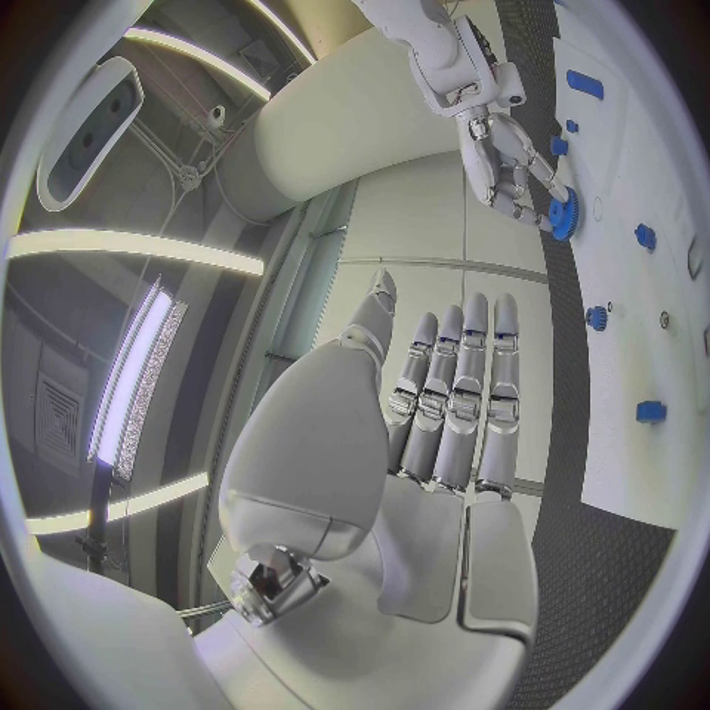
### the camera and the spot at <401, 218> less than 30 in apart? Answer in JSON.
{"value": false}

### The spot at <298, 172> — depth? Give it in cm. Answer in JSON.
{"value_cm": 131.0}

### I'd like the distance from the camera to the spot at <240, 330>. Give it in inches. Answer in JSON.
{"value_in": 66.8}

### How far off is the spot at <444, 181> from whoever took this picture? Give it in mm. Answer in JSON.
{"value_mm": 1183}

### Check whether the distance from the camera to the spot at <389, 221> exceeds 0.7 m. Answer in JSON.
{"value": true}

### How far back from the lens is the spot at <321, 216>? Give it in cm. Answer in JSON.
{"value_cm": 212.3}

